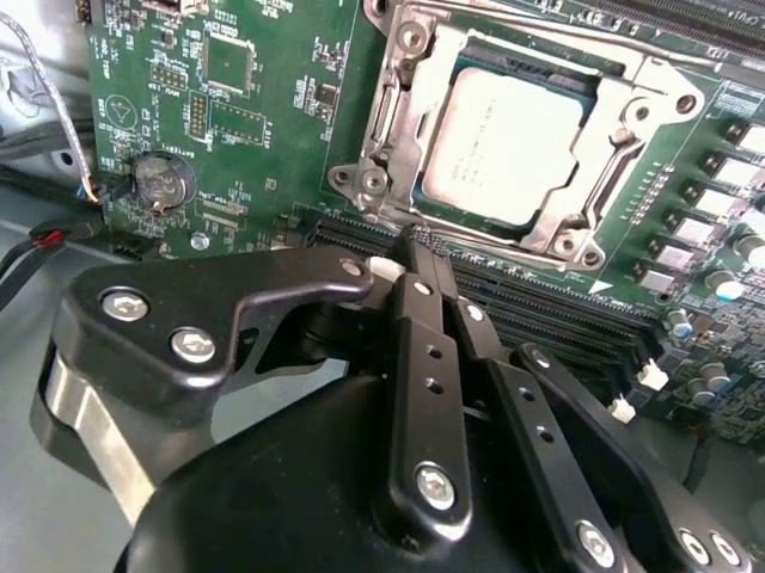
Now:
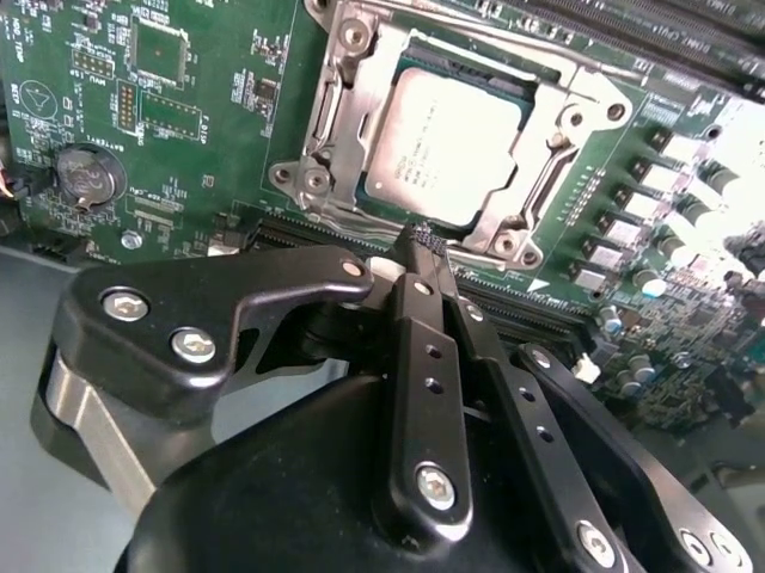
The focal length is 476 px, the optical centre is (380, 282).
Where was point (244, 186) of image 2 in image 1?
[304, 189]
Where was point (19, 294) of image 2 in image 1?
hidden
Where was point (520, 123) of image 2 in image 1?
[581, 119]
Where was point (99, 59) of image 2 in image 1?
[174, 72]
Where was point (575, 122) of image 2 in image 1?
[641, 116]
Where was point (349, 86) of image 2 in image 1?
[407, 88]
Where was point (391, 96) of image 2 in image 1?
[448, 96]
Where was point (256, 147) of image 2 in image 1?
[316, 150]
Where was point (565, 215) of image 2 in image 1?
[630, 213]
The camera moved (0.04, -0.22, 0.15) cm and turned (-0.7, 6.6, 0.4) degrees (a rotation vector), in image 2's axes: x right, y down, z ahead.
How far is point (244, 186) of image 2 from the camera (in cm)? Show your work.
Same point in image 1: (304, 189)
Lens distortion: small
With the camera's turn undone = (304, 189) rotated by (0.7, -6.6, -0.4) degrees = (245, 181)
Parallax in y = 181 − 186 = -5 px, too small to triangulate
Depth ≈ 16.9 cm
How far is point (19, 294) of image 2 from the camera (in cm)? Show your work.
Same point in image 1: hidden, so can't triangulate
Depth ≈ 17.1 cm
